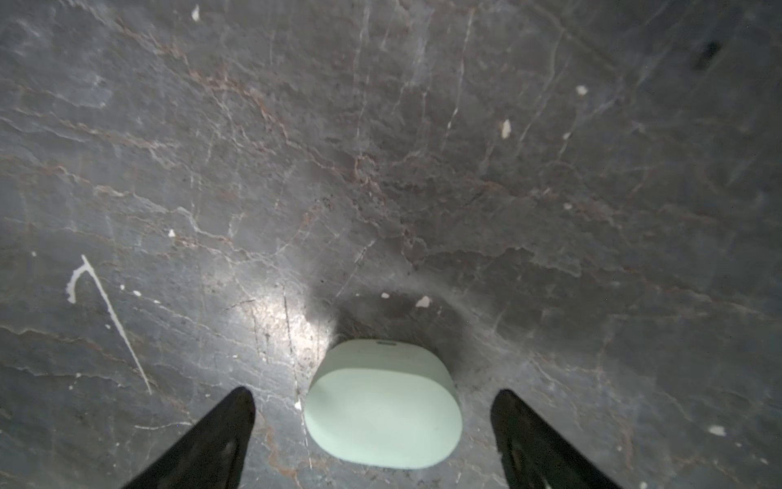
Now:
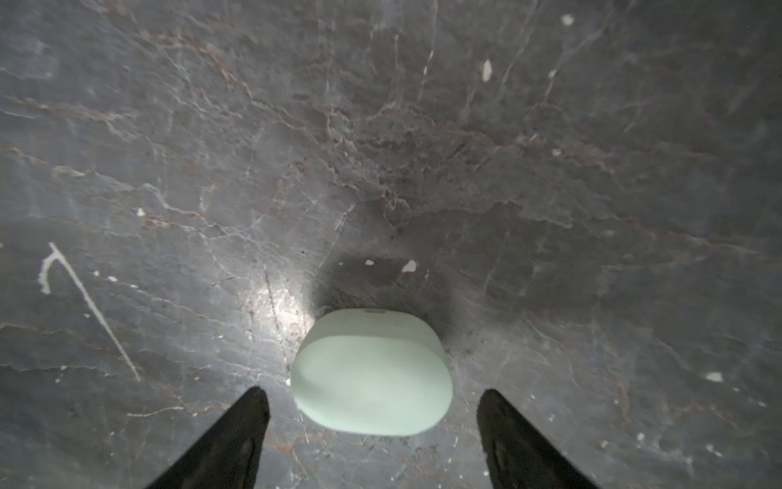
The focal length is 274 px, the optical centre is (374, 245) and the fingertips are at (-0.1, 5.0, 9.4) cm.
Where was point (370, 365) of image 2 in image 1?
[381, 396]
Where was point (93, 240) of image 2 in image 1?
[124, 255]
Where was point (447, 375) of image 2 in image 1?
[457, 411]
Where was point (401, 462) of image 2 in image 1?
out of view
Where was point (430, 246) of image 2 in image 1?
[444, 284]
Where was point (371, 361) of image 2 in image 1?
[382, 391]
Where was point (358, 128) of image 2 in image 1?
[383, 171]
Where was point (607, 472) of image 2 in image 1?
out of view
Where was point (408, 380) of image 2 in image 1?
[418, 414]
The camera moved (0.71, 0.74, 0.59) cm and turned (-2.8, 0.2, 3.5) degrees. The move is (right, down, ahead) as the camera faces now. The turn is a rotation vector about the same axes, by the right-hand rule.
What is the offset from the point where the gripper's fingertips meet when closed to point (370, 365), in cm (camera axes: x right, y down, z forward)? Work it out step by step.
Same point in image 1: (381, 396)
Lens distortion: small
Corrected for the turn = (381, 396) rotated by (2.8, -0.2, -3.5) degrees = (388, 378)
Shift in x = 388 - 370 = 18 px
Pixels from centre = 388 - 374 = 14 px
Depth = (focal length * move right - pixels from centre * move ahead) / shift = (274 * 0.71 - 14 * 0.59) / 18 = (194.54 - 8.26) / 18 = 186.28 / 18 = 10.3 cm
Right of the camera ≈ -0.2 cm
Down from the camera ≈ 4.3 cm
Offset = (right, down, depth) - fingertips = (-0.2, 4.3, 10.3) - (-0.1, 5.0, 9.4) = (-0.1, -0.7, 0.9) cm
If I closed now, would that point be between the fingertips? maybe
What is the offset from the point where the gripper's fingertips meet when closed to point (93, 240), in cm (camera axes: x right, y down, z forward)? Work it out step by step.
Same point in image 1: (124, 255)
Lens distortion: small
Corrected for the turn = (124, 255) rotated by (2.8, -0.2, -3.5) degrees = (123, 257)
Shift in x = 123 - 93 = 30 px
Pixels from centre = 123 - 374 = -251 px
Depth = (focal length * move right - pixels from centre * move ahead) / shift = (274 * 0.71 - (-251) * 0.59) / 30 = (194.54 - (-148.09)) / 30 = 342.63 / 30 = 11.4 cm
Right of the camera = (x - centre x) * depth / focal length = (93 - 374) * 11.4 / 274 = -11.7 cm
Down from the camera = (y - centre y) * depth / focal length = (240 - 245) * 11.4 / 274 = -0.2 cm
Offset = (right, down, depth) - fingertips = (-11.7, -0.2, 11.4) - (-0.1, 5.0, 9.4) = (-11.6, -5.2, 2.0) cm
If I closed now, would that point be between the fingertips? no
